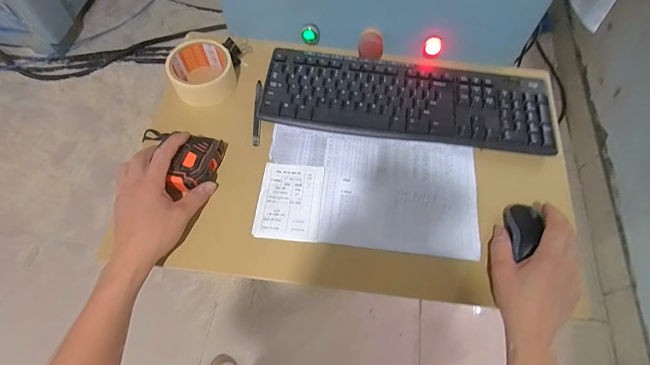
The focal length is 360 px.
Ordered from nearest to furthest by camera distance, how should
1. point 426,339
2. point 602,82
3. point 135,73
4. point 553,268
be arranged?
1. point 553,268
2. point 426,339
3. point 602,82
4. point 135,73

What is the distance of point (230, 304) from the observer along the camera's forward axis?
144.6 centimetres

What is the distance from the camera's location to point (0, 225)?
1643mm

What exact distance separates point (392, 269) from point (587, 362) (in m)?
1.489

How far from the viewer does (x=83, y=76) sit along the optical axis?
1.948 metres

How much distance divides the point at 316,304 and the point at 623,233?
47.21 inches

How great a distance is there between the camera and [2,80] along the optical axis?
1.926 meters

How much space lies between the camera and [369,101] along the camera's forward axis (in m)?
0.543

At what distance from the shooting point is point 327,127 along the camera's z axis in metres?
0.529

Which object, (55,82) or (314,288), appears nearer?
(314,288)

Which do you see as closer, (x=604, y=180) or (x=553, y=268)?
(x=553, y=268)

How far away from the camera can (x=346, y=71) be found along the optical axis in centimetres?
56.5

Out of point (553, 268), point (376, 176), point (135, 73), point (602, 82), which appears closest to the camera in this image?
point (553, 268)

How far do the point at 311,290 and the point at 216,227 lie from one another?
0.708 m

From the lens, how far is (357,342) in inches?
54.57

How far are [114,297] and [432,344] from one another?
1.272 metres

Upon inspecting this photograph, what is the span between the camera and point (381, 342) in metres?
1.394

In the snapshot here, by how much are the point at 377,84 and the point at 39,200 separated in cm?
176.1

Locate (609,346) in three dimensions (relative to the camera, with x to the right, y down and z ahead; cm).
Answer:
(107.2, 62.0, 137.4)

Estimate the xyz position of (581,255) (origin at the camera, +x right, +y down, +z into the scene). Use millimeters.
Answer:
(1107, 316, 1572)

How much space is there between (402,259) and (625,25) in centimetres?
169.6

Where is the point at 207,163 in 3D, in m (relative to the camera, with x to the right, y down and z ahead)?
(-0.153, -0.024, 0.474)

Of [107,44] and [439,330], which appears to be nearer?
[439,330]
